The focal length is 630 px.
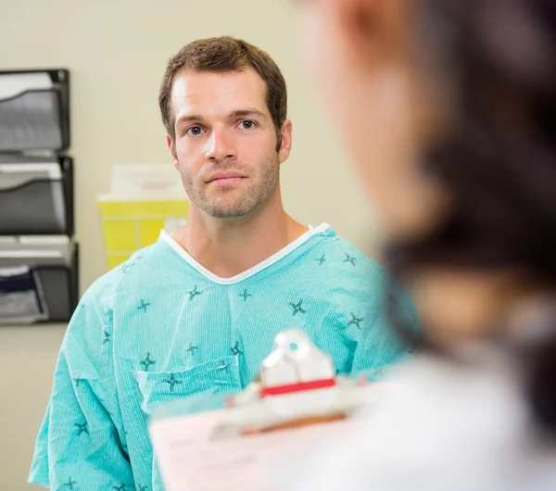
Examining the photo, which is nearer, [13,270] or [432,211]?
[432,211]

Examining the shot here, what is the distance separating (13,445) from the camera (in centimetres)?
233

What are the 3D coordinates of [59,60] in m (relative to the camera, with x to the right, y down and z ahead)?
(-0.74, -0.63, 2.17)

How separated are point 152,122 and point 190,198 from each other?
0.93 m

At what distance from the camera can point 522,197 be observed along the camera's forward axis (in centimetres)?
26

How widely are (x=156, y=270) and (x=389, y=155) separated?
1.08 meters

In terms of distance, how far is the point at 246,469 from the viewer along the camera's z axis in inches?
15.6

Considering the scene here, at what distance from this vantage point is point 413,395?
0.32 meters

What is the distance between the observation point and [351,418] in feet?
1.29

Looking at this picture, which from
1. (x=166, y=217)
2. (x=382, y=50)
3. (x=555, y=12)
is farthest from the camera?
(x=166, y=217)

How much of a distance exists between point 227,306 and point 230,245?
0.44 feet

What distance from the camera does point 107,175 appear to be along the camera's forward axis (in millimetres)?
2195

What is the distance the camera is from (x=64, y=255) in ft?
7.25

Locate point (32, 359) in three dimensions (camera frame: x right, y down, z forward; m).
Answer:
(-0.89, 0.41, 2.30)

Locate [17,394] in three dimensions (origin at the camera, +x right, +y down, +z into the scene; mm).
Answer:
(-948, 541, 2309)

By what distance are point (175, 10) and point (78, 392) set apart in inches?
55.3

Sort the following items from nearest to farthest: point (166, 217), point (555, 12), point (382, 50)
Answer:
point (555, 12) → point (382, 50) → point (166, 217)

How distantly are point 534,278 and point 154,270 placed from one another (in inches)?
44.0

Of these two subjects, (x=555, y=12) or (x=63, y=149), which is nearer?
(x=555, y=12)

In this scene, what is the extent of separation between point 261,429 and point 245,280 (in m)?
0.86

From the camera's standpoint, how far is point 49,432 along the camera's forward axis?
4.09 feet

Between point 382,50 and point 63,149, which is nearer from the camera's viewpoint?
point 382,50

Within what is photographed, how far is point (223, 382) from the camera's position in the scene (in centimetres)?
118
